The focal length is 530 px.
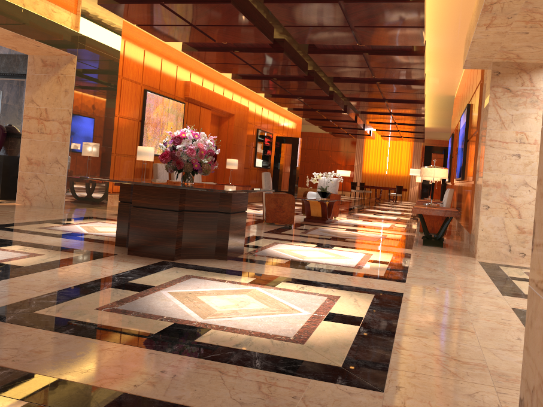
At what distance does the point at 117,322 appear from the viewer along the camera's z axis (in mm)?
3130

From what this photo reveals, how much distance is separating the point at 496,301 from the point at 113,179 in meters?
3.81

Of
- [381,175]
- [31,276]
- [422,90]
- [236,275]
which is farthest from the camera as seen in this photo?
[381,175]

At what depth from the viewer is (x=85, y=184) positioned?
33.0 ft

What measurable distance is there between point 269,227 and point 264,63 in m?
3.90

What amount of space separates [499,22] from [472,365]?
13.3ft

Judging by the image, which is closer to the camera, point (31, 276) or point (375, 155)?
point (31, 276)

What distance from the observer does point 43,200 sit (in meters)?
9.65

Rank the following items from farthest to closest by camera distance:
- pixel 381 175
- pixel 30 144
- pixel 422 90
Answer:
pixel 381 175 → pixel 422 90 → pixel 30 144

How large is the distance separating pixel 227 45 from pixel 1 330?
27.3 ft

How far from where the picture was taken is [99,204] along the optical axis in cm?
1052

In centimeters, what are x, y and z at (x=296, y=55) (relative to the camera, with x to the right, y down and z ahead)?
(52, -312, 1104)

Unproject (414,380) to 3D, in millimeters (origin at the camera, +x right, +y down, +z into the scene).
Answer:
(687, 849, 2584)

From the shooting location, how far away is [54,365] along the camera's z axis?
95.8 inches

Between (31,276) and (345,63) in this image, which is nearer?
(31,276)

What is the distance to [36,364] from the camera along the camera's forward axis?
2.42 m

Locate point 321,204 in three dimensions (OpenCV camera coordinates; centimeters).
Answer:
(103, 3, 1094)

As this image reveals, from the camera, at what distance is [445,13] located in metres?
9.62

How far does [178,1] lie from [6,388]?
653 cm

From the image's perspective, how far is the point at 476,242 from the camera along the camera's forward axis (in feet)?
24.3

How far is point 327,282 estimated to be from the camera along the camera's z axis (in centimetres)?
481

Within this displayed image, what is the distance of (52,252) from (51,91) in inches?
211

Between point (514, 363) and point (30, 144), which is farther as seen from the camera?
point (30, 144)
